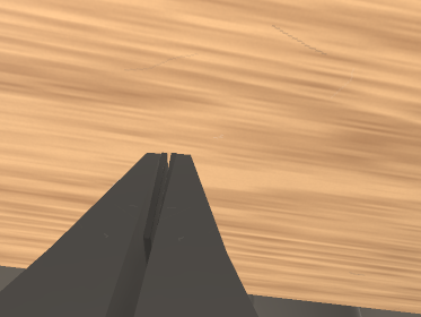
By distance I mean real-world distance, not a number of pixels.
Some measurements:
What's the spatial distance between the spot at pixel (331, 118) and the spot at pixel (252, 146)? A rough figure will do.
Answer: Approximately 24 millimetres
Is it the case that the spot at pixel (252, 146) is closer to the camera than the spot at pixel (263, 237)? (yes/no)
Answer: Yes
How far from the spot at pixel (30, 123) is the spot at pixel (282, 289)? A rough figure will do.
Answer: Approximately 110 millimetres
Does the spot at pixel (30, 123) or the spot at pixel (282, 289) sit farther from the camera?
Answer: The spot at pixel (282, 289)
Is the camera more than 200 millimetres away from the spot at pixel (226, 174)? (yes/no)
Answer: No
